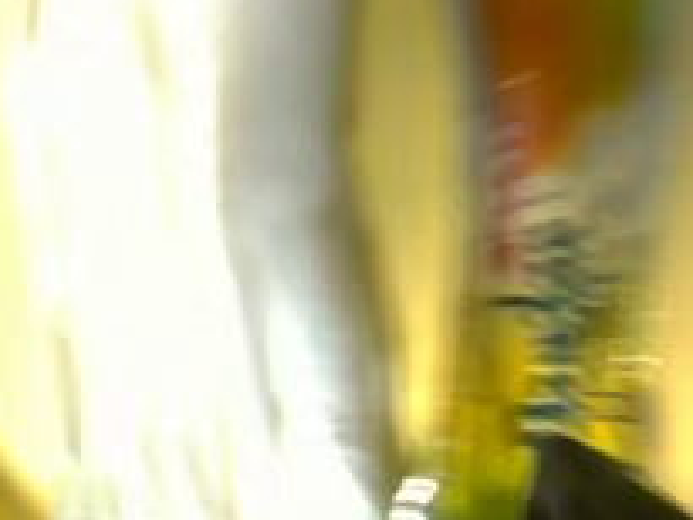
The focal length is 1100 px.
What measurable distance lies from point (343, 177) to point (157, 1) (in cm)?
4.4

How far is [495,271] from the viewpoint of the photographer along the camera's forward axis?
0.21 metres

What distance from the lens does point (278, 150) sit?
0.18 meters

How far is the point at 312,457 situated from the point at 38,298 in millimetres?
56

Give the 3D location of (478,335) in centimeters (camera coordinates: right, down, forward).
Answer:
(2.2, 1.3, 20.6)

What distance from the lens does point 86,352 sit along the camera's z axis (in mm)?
196

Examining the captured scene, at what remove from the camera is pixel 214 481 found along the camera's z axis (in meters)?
0.19

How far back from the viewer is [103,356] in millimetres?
194

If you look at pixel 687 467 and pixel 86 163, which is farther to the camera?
pixel 687 467

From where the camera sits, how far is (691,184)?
20.8 centimetres

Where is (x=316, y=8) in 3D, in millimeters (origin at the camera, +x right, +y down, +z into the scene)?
(-5, -41, 178)

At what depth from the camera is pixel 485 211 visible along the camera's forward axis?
0.20m

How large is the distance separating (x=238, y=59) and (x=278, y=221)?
28 mm

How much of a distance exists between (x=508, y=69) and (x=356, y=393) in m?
0.06

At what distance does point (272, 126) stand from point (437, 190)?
0.118ft

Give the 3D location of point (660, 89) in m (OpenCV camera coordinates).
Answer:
(0.052, -0.030, 0.202)

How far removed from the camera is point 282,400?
0.632 ft

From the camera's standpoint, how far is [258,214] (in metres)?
0.19

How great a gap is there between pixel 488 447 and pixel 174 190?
2.78 inches
